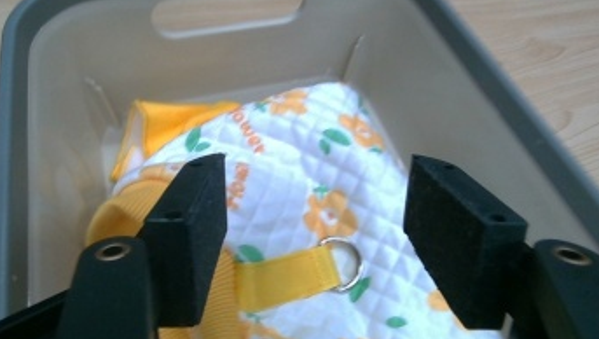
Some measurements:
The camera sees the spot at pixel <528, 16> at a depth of 346 mm.
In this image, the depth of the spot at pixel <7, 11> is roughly 257 mm.
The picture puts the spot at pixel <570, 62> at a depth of 321 mm.
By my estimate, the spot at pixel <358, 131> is 195 mm from the camera.
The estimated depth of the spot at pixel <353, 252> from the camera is 184 mm.
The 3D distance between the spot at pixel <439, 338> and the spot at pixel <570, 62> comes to 278 mm.
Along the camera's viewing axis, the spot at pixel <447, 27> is 186 mm out.
